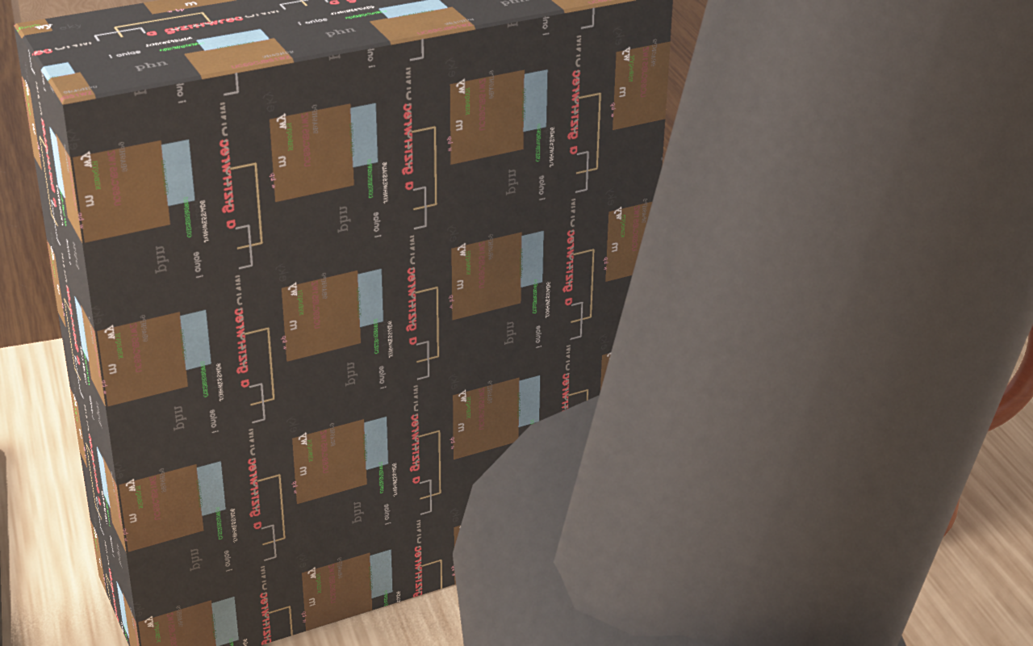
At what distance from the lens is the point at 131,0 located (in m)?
1.868

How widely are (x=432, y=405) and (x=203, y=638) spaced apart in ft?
0.341

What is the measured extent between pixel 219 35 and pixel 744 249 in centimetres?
21.1

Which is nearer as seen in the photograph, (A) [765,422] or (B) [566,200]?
(A) [765,422]

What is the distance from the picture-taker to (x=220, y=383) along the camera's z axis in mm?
503

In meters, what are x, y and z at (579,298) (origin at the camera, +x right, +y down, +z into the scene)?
(0.020, -0.008, 0.549)

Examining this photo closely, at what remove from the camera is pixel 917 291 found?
0.310m

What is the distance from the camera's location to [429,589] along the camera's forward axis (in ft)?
1.915

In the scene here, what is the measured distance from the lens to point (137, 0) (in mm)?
1870

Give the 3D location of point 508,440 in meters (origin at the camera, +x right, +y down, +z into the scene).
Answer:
(-0.002, 0.038, 0.566)

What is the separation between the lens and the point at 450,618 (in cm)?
57.5

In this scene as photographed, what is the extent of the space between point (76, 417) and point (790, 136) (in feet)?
1.033

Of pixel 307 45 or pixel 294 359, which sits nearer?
pixel 307 45

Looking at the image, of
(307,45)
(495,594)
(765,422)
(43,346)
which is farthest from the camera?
(43,346)

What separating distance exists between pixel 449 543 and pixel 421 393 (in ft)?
0.210

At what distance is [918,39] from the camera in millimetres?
286

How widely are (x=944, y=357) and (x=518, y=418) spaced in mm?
256

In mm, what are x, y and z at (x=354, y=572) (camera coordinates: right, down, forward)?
(-53, 81, 564)

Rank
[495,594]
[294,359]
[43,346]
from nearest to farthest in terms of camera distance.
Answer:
[495,594] → [294,359] → [43,346]

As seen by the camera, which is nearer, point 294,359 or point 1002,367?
point 1002,367

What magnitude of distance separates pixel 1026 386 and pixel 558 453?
27.1 centimetres

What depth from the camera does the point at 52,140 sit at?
46.5 cm

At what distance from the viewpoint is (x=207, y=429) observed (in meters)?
0.509
